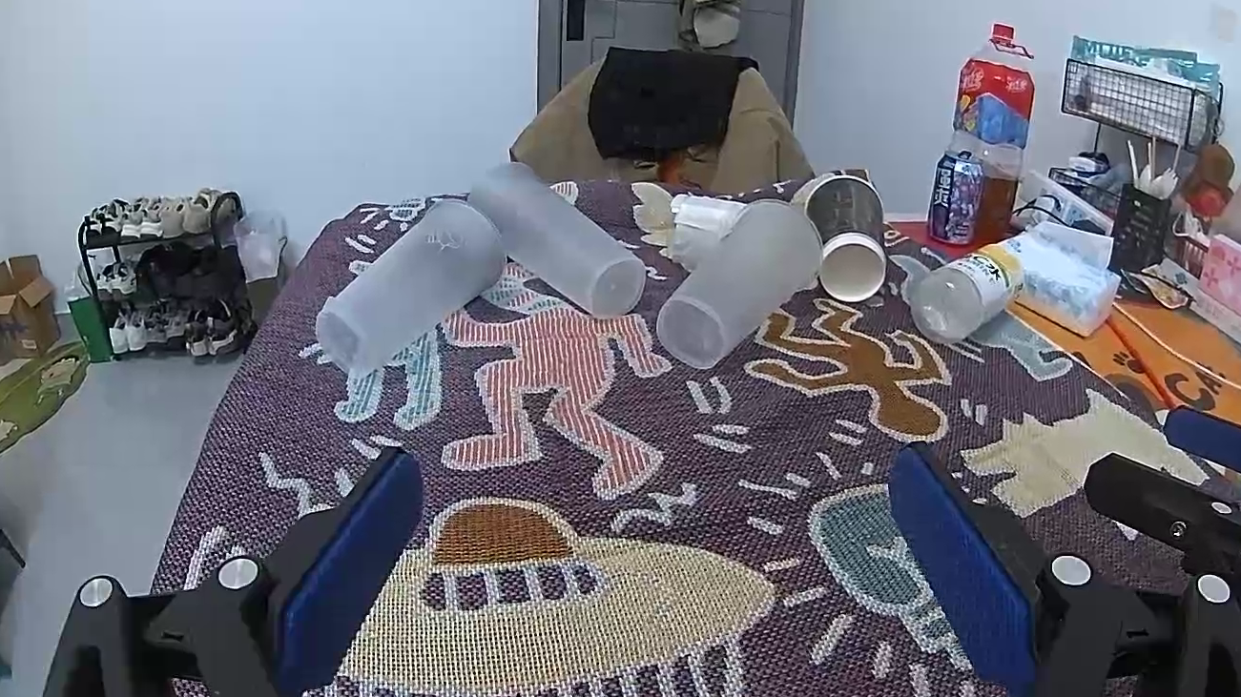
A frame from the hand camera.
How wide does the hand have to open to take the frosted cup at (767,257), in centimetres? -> 6.4 cm
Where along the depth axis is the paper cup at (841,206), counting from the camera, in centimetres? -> 55.2 cm
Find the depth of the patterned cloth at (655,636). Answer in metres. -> 0.222 m
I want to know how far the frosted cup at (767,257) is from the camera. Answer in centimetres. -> 45.6 cm
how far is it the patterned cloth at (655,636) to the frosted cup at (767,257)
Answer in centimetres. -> 30.5 cm
